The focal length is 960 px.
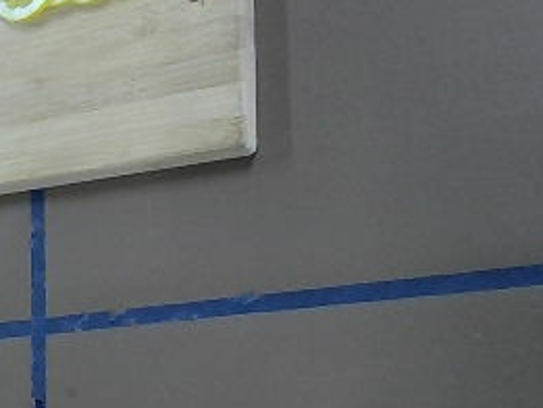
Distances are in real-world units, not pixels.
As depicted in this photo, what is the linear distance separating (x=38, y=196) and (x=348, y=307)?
205 mm

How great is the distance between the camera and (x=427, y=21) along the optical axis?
1.666 feet

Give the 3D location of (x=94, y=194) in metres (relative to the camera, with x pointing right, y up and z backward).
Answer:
(-0.103, 0.006, -0.556)

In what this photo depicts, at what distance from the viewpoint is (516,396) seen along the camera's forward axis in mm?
447

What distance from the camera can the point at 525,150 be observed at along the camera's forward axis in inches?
18.67

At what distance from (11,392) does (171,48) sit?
217 millimetres

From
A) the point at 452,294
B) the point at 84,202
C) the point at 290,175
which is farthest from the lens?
the point at 84,202

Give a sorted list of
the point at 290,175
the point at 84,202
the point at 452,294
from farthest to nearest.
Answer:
the point at 84,202
the point at 290,175
the point at 452,294

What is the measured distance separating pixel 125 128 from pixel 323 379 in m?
0.18

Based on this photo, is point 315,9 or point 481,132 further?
point 315,9

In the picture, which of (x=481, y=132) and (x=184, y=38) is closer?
(x=481, y=132)

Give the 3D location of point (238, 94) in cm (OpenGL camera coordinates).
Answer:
(-1.8, 5.8, -51.8)

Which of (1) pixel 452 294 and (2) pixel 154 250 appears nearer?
(1) pixel 452 294

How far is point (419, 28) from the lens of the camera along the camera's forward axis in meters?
0.51

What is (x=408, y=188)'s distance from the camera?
19.28 inches

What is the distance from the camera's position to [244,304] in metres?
0.51

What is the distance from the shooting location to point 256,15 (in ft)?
1.79

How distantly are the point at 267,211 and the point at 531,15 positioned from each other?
0.529ft

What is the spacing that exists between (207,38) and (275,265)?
131 millimetres

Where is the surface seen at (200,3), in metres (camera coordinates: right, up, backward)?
(-0.039, 0.110, -0.540)

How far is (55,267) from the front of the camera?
554 mm

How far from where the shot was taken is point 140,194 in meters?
0.54
